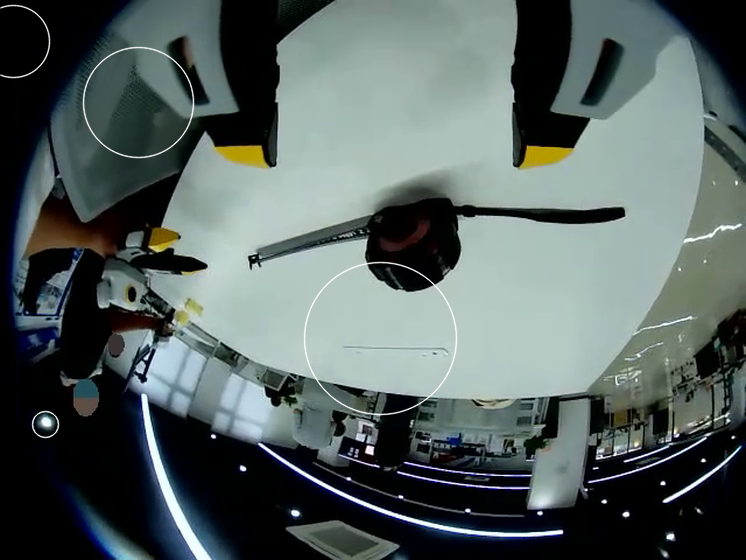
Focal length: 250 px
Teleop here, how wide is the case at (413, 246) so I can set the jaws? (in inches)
Around 3.3 inches.
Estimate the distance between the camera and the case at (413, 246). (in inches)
Around 7.6 inches.
